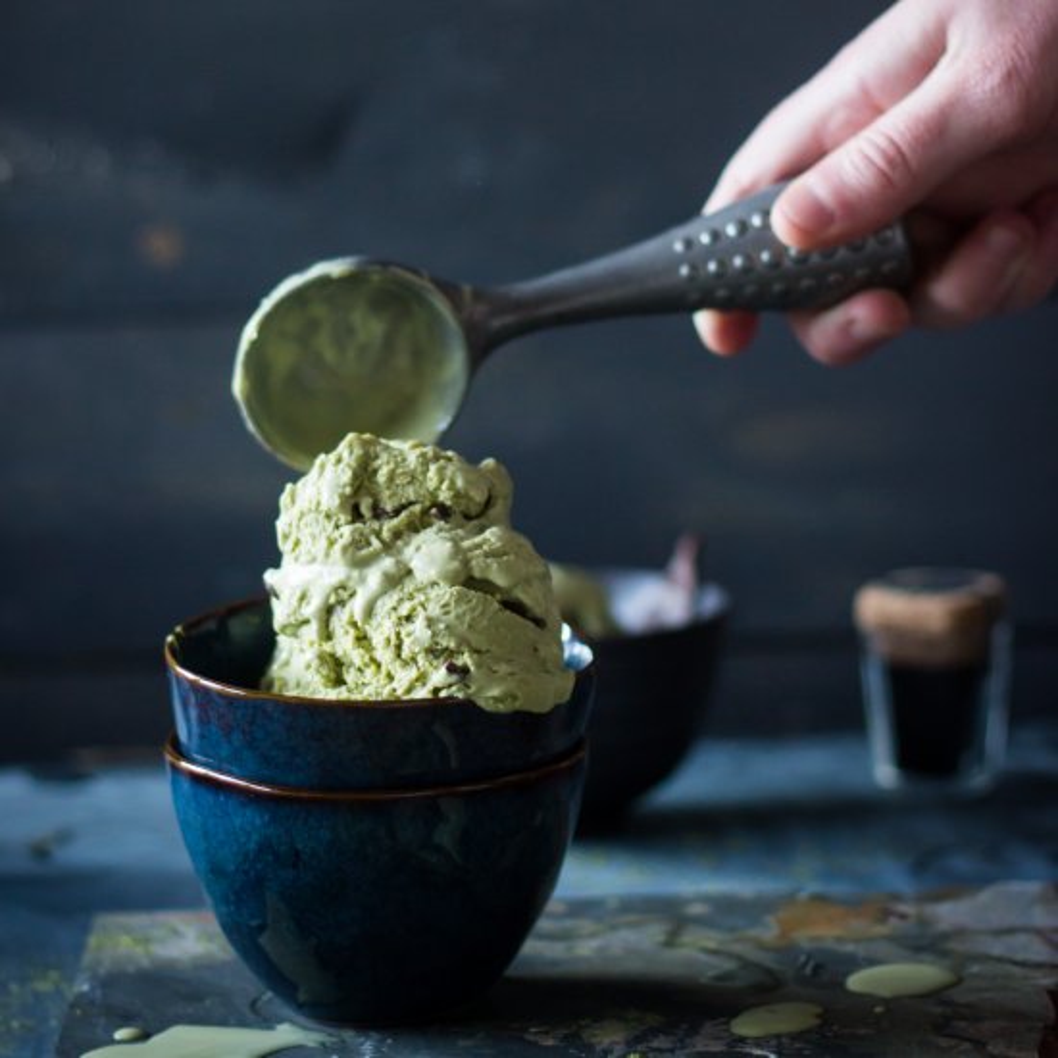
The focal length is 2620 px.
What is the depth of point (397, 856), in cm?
59.2
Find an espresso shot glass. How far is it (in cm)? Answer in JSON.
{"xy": [935, 678], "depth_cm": 85.8}
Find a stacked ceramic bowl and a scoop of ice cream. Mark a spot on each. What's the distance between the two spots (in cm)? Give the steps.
Stacked ceramic bowl: pixel (366, 828), depth ≈ 58.9 cm
Scoop of ice cream: pixel (410, 583), depth ≈ 60.6 cm
Offset across the image ≈ 5.5 cm
Depth offset = 60.6 - 58.9 = 1.7 cm
Total distance = sqrt(offset across the image^2 + depth offset^2) = sqrt(5.5^2 + 1.7^2) = 5.8 cm
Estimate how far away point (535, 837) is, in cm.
60.7
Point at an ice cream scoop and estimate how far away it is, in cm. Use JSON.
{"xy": [453, 329], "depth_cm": 68.4}
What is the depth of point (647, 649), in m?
0.79
